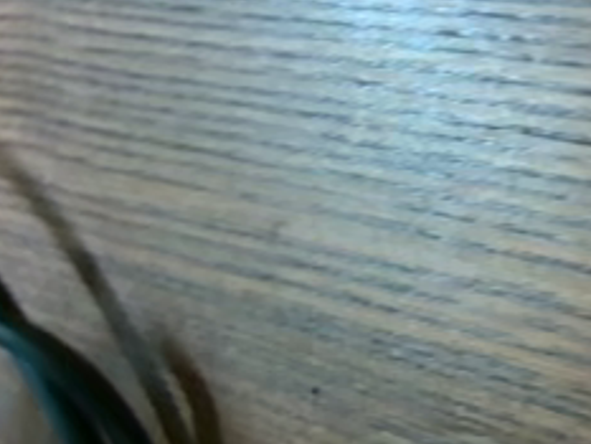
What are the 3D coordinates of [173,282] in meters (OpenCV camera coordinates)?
(-0.020, 0.011, 0.147)

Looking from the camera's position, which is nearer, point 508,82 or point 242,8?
point 508,82

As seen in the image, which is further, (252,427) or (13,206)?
(13,206)

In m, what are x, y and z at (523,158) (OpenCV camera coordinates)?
(0.030, -0.008, 0.104)

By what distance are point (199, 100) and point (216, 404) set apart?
0.050m

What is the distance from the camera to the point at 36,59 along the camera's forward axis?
16.7cm

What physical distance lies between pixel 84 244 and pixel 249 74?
50 mm

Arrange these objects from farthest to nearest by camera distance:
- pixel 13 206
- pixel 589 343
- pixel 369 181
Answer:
pixel 13 206 → pixel 369 181 → pixel 589 343

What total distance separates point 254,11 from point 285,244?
3.6 cm

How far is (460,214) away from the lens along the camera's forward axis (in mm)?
111

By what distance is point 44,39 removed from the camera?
165 millimetres

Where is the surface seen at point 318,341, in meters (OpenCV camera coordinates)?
(0.004, 0.018, 0.127)

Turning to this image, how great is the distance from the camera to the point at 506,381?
0.106m

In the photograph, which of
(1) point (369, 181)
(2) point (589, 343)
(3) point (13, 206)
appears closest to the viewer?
(2) point (589, 343)

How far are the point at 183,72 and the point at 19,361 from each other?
0.062 m

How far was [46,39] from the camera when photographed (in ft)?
0.541

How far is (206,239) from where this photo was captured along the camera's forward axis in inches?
5.56

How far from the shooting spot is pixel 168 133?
0.478 feet

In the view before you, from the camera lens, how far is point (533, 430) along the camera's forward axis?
4.10 inches

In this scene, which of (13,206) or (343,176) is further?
(13,206)

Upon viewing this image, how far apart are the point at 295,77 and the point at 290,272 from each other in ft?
0.096

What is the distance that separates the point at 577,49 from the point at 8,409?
0.445 ft

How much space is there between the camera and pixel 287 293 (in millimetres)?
130
